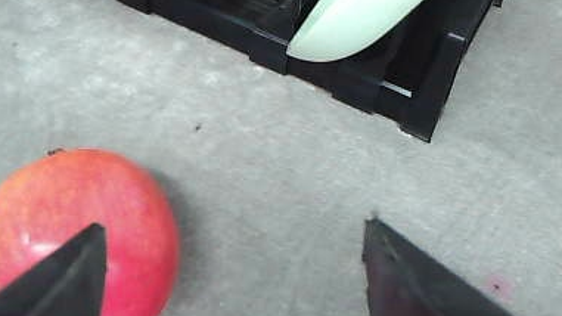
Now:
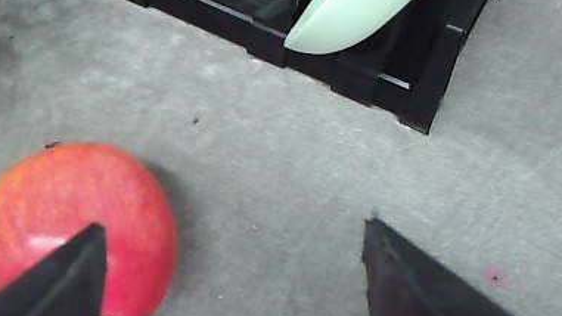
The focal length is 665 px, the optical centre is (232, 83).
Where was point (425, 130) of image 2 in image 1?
[427, 138]
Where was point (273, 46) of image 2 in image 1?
[275, 53]
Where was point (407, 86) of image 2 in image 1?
[409, 94]
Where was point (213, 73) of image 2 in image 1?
[215, 79]
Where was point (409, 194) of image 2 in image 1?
[410, 202]
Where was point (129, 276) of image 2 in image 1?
[130, 284]
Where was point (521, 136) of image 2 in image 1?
[522, 145]
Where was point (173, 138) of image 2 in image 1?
[175, 145]
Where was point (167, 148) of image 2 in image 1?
[169, 155]
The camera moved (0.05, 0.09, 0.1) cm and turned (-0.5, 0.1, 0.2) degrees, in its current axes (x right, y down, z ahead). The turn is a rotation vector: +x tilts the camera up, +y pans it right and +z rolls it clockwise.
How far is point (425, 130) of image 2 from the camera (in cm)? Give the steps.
Match in image 1: (427, 138)
Lens distortion: small
With the camera's turn undone = (427, 138) rotated by (0.5, -0.1, -0.2) degrees = (426, 131)
Parallax in x = 426 − 425 = 1 px, too small to triangulate
Depth by eye ≈ 33.5 cm
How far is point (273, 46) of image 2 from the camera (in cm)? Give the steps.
Match in image 1: (275, 53)
Lens distortion: small
With the camera's turn undone = (275, 53) rotated by (0.5, -0.1, -0.2) degrees = (274, 47)
Parallax in x = 274 − 273 = 1 px, too small to triangulate
Depth by eye ≈ 35.7 cm
